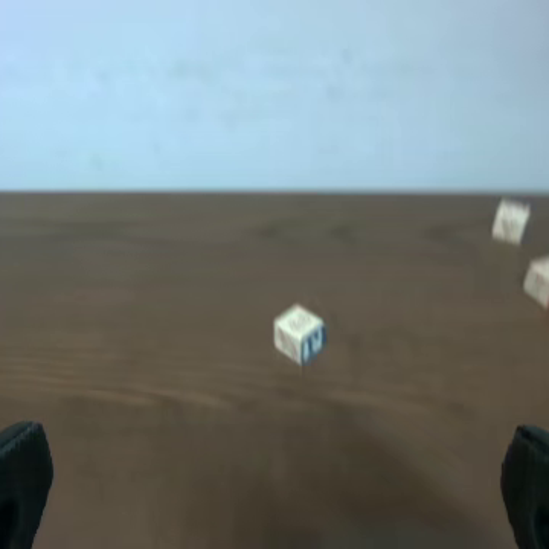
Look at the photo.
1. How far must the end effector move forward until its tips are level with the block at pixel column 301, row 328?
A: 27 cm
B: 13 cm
A: 27 cm
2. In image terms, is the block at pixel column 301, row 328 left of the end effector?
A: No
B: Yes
A: No
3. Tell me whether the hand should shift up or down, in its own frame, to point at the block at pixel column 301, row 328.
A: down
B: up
A: down
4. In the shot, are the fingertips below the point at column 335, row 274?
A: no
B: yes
B: yes
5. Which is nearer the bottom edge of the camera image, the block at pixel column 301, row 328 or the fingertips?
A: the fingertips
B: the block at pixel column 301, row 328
A: the fingertips
